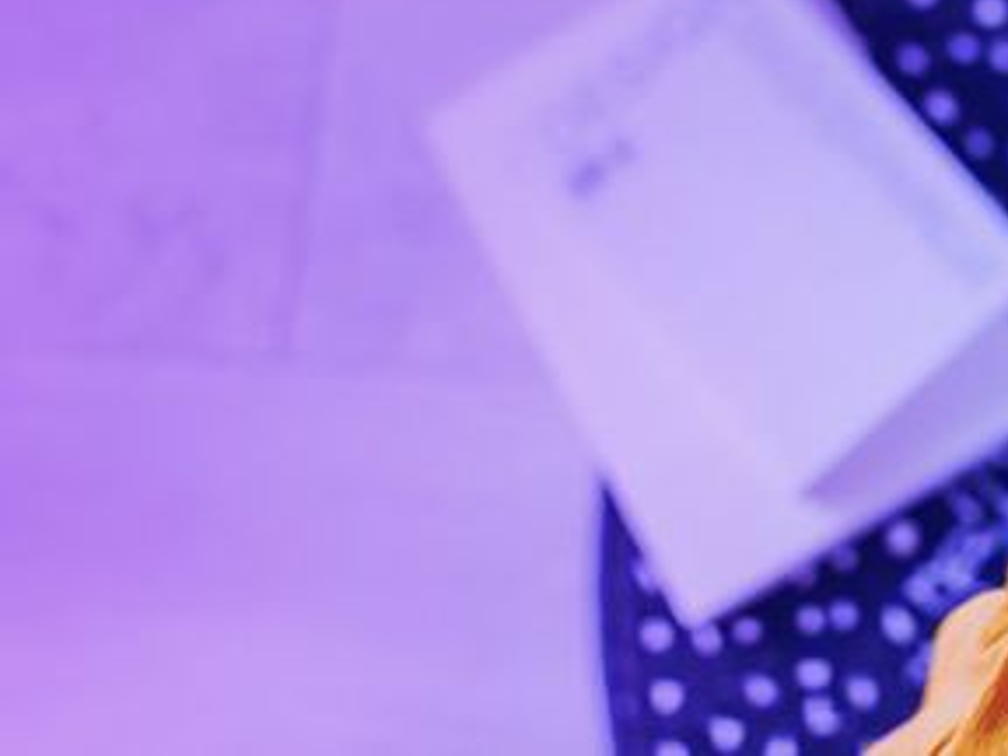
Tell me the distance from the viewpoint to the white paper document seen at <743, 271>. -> Around 137 cm.
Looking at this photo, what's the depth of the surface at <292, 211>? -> Around 143 cm.
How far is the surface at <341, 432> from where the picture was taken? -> Around 139 cm.
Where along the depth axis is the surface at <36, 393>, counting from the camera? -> Around 143 cm.
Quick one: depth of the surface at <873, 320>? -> Around 134 cm.
